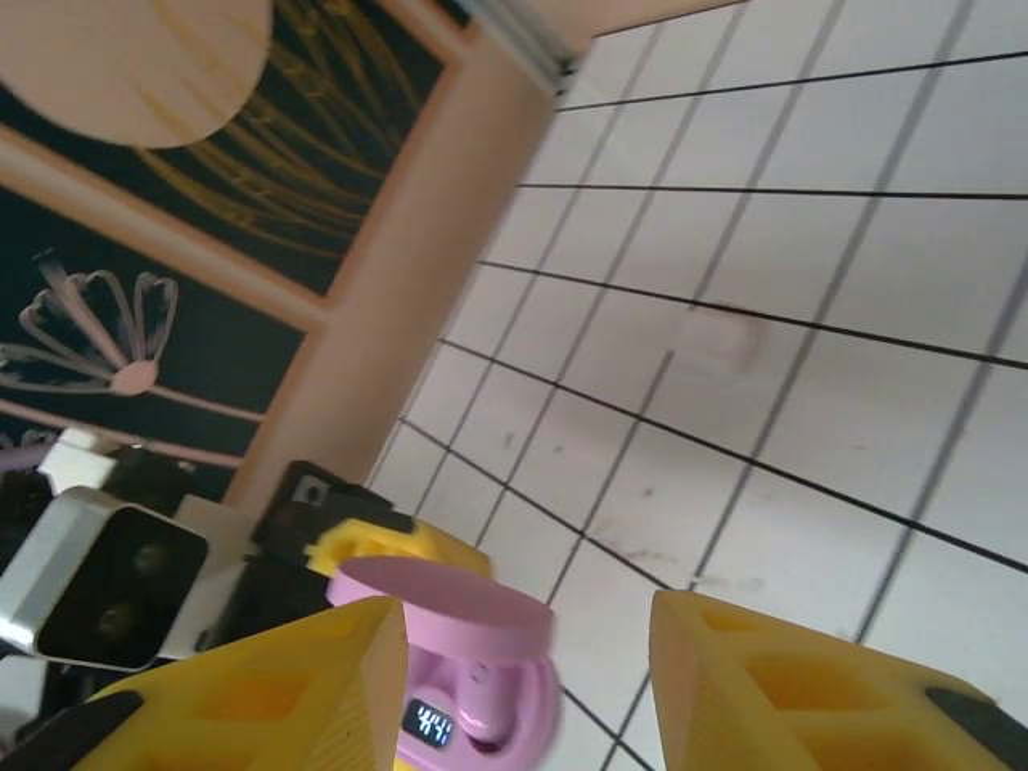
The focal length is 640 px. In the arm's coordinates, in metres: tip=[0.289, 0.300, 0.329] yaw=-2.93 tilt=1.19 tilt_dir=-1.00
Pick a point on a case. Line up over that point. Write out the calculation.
Case: at (468, 677)
Spot straight below the gripper: (981, 748)
Offset right in the picture ≈ -0.056 m
Offset up in the picture ≈ 0.005 m
Picture right, in the arm's axes = (cos(yaw), sin(yaw)) = (cos(-2.93), sin(-2.93)) = (-0.978, -0.210)
Picture up, in the arm's axes = (-sin(yaw), cos(yaw)) = (0.210, -0.978)
Move = offset right * picture right + offset up * picture up = -0.056 * (-0.978, -0.210) + 0.005 * (0.210, -0.978) = (0.056, 0.007) m
Target = tip + move = (0.289, 0.300) + (0.056, 0.007) = (0.345, 0.307) m
Distance to move = sqrt(0.056^2 + 0.007^2) = 0.056 m
Lined up before moving (within 0.02 m)? 0.056 >= 0.02, so no
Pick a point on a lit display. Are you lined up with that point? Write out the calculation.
Lit display: at (426, 725)
Spot straight below the gripper: (981, 748)
Offset right in the picture ≈ -0.072 m
Offset up in the picture ≈ -0.004 m
Picture right, in the arm's axes = (cos(yaw), sin(yaw)) = (cos(-2.93), sin(-2.93)) = (-0.978, -0.210)
Picture up, in the arm's axes = (-sin(yaw), cos(yaw)) = (0.210, -0.978)
Move = offset right * picture right + offset up * picture up = -0.072 * (-0.978, -0.210) + (-0.004) * (0.210, -0.978) = (0.070, 0.019) m
Target = tip + move = (0.289, 0.300) + (0.070, 0.019) = (0.359, 0.319) m
Distance to move = sqrt(0.070^2 + 0.019^2) = 0.073 m
Lined up (within 0.02 m)? 0.073 >= 0.02, so no
